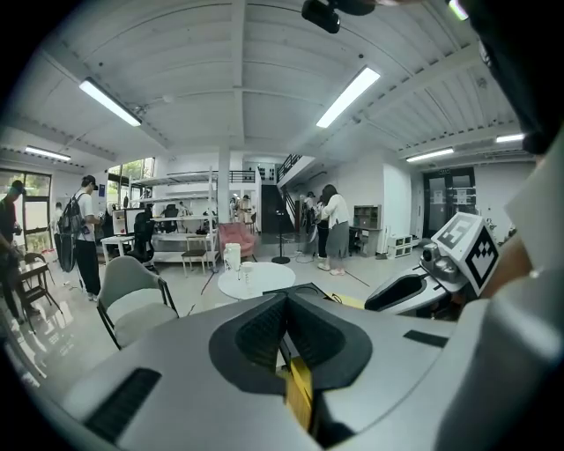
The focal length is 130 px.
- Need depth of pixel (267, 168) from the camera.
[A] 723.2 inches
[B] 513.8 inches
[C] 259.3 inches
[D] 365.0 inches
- [C] 259.3 inches
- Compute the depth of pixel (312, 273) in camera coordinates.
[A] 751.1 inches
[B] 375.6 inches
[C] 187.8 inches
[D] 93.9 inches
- [D] 93.9 inches
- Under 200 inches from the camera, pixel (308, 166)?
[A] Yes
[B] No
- [A] Yes
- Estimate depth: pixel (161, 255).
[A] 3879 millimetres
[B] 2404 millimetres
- [B] 2404 millimetres
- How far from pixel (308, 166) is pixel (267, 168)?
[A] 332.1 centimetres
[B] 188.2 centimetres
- [A] 332.1 centimetres
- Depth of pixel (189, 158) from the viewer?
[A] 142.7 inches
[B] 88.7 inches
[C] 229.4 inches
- [C] 229.4 inches
